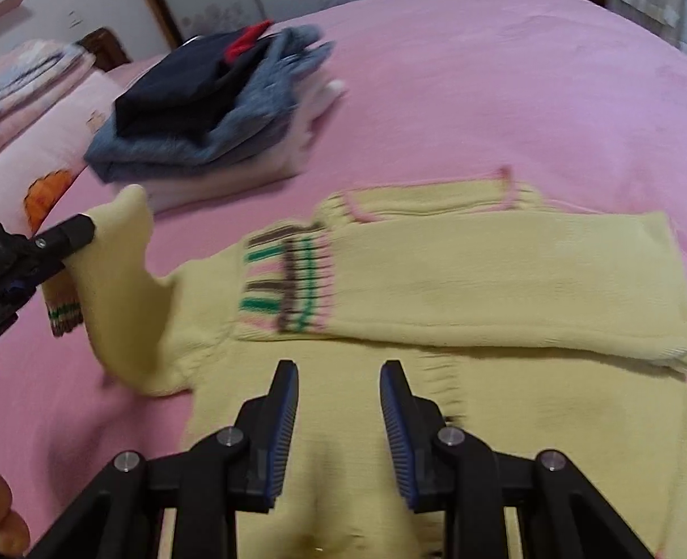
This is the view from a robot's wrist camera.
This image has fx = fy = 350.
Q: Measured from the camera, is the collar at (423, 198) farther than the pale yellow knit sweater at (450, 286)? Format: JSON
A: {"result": true}
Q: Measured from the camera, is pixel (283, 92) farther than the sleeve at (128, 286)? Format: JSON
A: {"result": true}
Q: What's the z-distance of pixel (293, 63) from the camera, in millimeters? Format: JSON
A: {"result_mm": 328}
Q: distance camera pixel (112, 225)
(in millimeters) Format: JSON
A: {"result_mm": 174}
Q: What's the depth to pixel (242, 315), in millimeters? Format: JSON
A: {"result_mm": 224}
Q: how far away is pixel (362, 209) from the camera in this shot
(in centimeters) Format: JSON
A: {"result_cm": 25.1}
